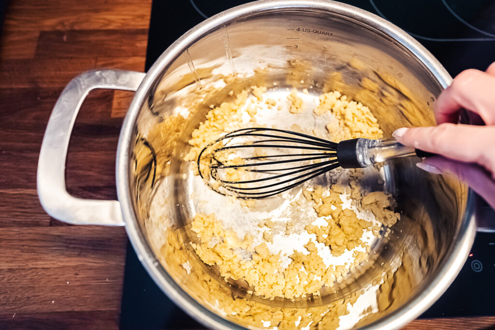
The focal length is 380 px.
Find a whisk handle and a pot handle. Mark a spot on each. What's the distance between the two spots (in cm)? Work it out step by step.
Whisk handle: at (372, 151), depth ≈ 28.9 cm
Pot handle: at (60, 146), depth ≈ 25.1 cm
Offset across the image ≈ 22.1 cm
Depth offset = 28.9 − 25.1 = 3.8 cm
Straight-line distance = √(offset across the image² + depth offset²) = √(22.1² + 3.8²) = 22.4 cm
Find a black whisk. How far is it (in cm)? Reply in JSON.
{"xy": [284, 159], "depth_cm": 36.6}
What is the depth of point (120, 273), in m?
0.326
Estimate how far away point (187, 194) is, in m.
0.356
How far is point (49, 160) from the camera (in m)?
0.248
